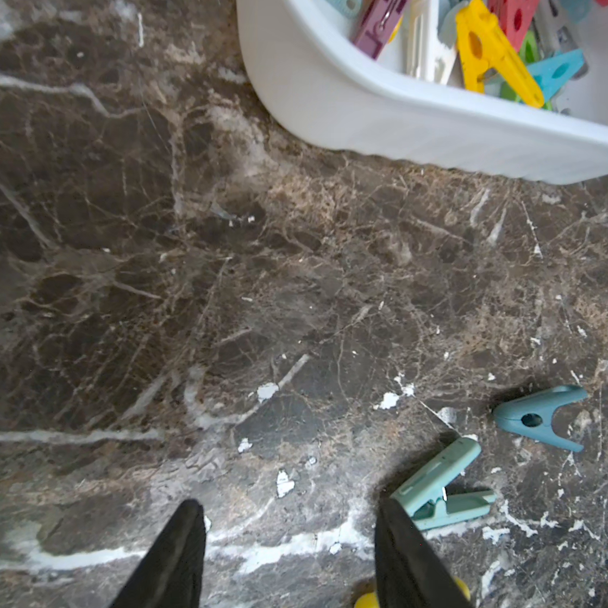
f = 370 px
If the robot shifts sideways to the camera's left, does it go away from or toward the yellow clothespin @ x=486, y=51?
away from
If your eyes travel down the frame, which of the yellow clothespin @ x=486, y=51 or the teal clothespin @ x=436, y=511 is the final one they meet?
the teal clothespin
